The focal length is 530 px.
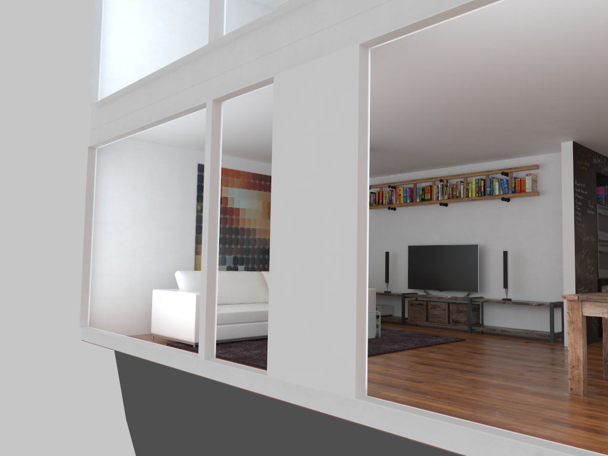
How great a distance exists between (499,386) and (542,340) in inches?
125

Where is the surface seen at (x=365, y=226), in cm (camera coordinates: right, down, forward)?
(37, -1, 313)

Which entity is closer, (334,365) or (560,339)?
(334,365)

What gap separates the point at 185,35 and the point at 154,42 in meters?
0.53

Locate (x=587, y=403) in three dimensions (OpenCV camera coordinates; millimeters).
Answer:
(1974, 1222, 3667)

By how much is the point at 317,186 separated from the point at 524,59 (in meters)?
1.98

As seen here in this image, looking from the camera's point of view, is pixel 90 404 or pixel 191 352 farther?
pixel 90 404

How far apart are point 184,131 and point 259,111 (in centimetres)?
131

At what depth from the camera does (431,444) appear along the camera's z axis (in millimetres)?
2748

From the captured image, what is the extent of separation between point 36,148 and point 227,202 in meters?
2.74

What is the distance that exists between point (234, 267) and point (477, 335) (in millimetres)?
3554

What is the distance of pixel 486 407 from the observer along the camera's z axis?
3509mm

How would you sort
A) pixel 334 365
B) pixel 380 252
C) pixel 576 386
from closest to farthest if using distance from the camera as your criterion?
pixel 334 365, pixel 576 386, pixel 380 252

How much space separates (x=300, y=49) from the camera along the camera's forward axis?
3.69 m

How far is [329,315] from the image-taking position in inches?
126

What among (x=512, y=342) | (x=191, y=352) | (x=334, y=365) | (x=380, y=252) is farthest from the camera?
(x=380, y=252)

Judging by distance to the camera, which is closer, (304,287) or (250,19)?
(304,287)

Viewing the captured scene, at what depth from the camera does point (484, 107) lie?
5197 millimetres

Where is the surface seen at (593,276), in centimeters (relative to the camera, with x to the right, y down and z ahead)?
(373, 63, 678)

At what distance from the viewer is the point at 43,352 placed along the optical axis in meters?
6.97

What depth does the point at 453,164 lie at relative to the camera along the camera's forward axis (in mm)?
8106

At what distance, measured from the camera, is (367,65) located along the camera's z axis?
10.5 feet

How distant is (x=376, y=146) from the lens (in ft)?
22.8
